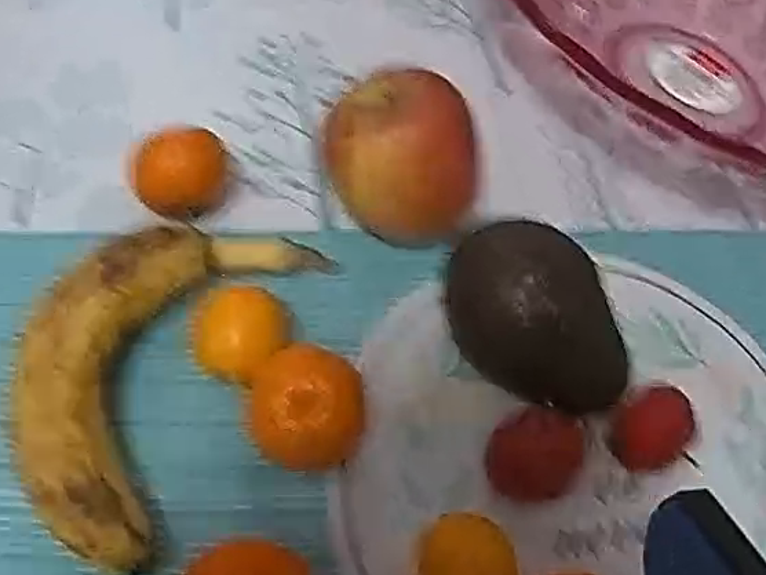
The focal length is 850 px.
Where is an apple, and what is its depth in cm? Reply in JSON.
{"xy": [404, 149], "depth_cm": 31.1}
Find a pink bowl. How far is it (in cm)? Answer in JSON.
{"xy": [710, 14], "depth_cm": 45.2}
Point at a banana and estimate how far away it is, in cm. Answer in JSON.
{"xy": [83, 381], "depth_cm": 26.9}
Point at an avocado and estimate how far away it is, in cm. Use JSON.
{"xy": [535, 313], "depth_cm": 27.7}
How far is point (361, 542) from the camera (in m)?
0.27
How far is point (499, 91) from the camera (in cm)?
40.9
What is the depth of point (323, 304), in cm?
32.6
